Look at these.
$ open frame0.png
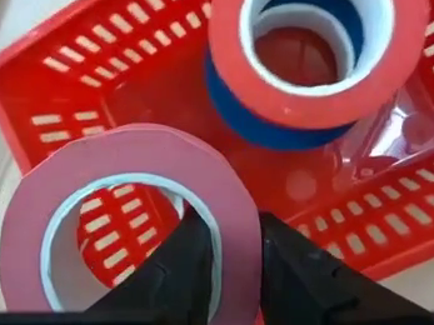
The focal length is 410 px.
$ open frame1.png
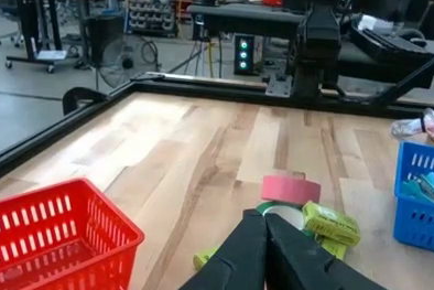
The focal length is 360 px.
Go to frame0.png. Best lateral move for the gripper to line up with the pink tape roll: left.
